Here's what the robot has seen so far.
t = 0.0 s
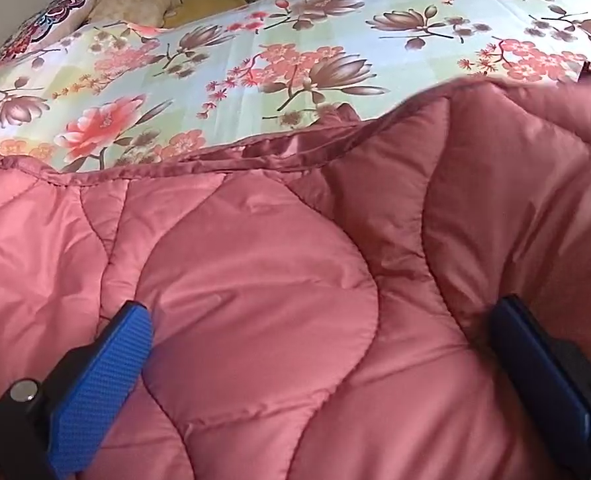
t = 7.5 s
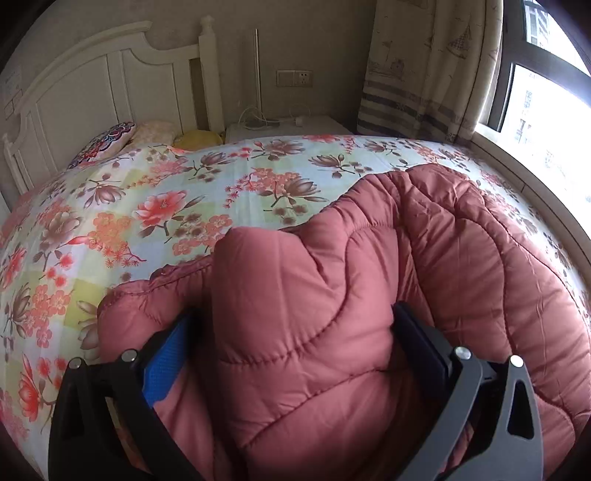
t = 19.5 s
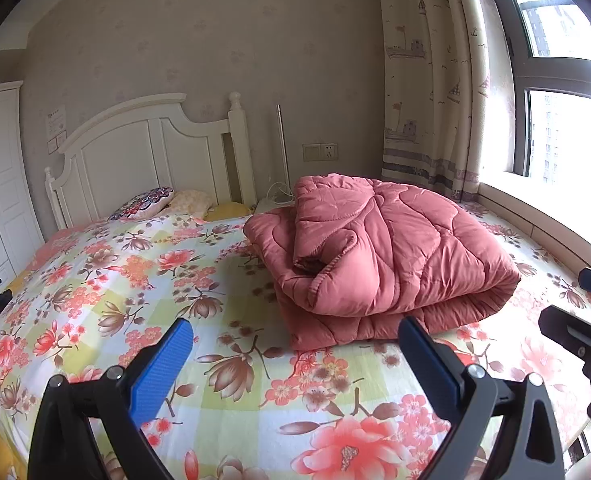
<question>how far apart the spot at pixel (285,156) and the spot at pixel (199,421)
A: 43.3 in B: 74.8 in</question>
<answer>A</answer>
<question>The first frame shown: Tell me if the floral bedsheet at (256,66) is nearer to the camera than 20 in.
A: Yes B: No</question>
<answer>A</answer>
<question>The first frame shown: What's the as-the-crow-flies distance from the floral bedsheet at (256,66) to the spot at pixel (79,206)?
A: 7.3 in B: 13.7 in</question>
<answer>A</answer>
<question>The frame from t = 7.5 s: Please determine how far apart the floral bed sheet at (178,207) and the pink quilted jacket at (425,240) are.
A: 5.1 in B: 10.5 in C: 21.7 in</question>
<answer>B</answer>
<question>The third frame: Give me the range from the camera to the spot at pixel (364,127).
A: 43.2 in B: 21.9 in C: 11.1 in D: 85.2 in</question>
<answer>A</answer>
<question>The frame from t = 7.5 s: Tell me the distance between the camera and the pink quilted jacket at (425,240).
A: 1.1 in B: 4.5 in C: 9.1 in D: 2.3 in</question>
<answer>B</answer>
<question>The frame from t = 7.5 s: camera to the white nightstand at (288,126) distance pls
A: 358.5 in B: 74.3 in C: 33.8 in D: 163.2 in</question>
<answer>C</answer>
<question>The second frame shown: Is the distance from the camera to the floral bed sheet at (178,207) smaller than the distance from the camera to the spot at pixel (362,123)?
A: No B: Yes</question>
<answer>B</answer>
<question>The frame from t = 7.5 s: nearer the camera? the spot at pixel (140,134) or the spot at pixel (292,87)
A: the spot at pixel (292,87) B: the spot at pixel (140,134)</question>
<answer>B</answer>
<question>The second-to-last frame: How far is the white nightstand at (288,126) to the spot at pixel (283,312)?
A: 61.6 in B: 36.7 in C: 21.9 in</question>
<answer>B</answer>
